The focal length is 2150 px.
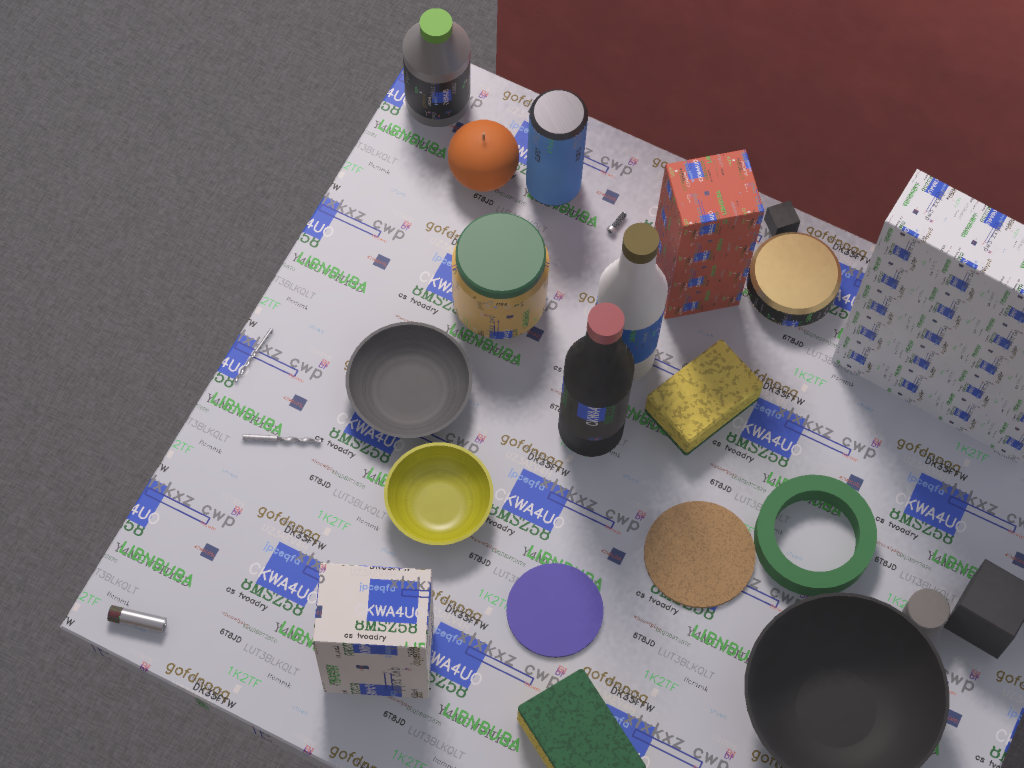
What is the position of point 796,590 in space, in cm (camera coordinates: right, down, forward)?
(25.1, 18.2, 189.8)

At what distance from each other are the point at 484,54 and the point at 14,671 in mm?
1089

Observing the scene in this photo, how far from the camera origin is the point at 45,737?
2.690 metres

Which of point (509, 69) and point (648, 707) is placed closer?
point (648, 707)

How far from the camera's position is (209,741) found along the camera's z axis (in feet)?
8.833

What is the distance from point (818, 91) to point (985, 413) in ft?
1.545

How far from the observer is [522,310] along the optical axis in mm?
1944

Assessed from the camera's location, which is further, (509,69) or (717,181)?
(509,69)

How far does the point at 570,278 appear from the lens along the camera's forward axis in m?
2.022

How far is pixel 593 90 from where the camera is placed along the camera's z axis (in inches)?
96.33

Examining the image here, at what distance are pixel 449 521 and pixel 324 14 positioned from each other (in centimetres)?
138.2

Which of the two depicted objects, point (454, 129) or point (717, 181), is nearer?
point (717, 181)

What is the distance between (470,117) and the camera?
208.8cm

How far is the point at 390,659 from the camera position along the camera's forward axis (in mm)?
1753

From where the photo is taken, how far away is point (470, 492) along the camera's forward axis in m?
1.928

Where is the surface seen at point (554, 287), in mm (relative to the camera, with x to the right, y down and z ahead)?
(40, -90, 2018)

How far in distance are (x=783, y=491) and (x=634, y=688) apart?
22.1 cm

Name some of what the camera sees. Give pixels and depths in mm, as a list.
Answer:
- jar [500,276]: 1913 mm
